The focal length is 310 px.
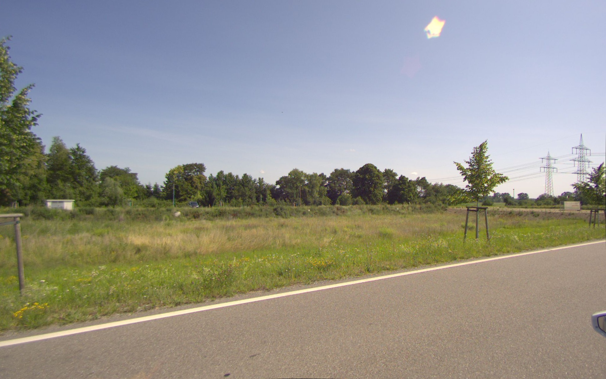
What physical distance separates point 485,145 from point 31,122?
1377 centimetres

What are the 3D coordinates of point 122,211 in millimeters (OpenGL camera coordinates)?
(-25970, -2722, -44174)

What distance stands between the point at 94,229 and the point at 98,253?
433 inches

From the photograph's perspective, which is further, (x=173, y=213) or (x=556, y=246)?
(x=173, y=213)

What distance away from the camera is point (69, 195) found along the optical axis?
200 ft

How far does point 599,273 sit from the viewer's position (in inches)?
234

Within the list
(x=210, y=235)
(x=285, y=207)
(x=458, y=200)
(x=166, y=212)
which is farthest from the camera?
(x=285, y=207)

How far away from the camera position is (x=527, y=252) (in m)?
8.09

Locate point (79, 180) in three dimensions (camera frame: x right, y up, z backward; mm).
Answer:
(-46529, 2150, -63928)

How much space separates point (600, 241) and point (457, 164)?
16.6 feet

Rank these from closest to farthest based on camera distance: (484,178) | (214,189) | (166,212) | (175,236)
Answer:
1. (484,178)
2. (175,236)
3. (166,212)
4. (214,189)

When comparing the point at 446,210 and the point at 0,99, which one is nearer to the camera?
the point at 0,99

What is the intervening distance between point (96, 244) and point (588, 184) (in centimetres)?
2989

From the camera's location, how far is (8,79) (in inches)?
215

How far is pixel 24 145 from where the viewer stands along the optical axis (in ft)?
18.0

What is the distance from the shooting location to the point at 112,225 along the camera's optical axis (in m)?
32.2

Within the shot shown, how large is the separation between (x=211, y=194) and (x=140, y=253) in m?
49.9

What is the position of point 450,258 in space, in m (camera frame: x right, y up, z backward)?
(3.35, -1.48, -7.17)

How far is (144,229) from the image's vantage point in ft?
95.2

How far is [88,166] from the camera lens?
225ft

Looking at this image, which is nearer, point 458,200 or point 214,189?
point 458,200

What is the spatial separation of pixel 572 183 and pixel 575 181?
1.23 feet

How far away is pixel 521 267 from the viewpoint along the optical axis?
249 inches
